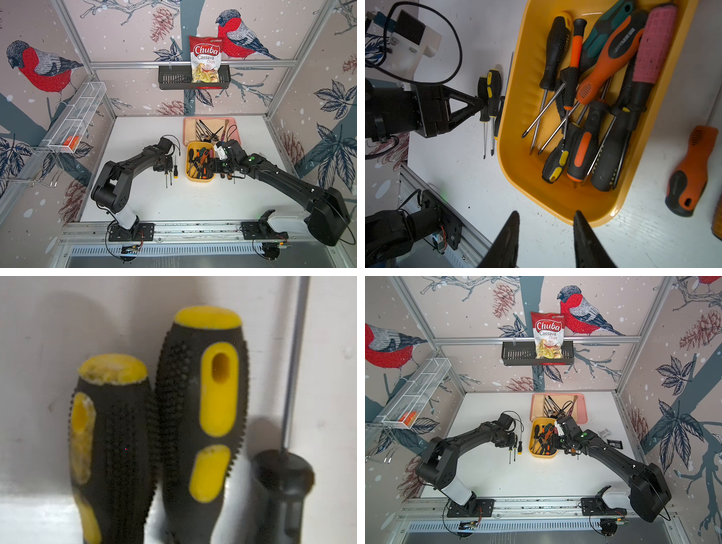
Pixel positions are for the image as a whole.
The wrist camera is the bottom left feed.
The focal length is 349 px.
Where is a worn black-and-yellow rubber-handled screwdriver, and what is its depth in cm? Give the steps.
Location: (110, 472)
Endpoints: (74, 500), (153, 499)
Apparent span = √((153 - 74)² + (500 - 499)²) = 79 px
Actual span ≈ 2.1 cm
Distance = focal length × actual span / apparent span = 349 × 2.1 / 79 = 9.3 cm
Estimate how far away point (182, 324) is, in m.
0.09
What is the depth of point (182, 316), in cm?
9.1
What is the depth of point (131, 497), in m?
0.09
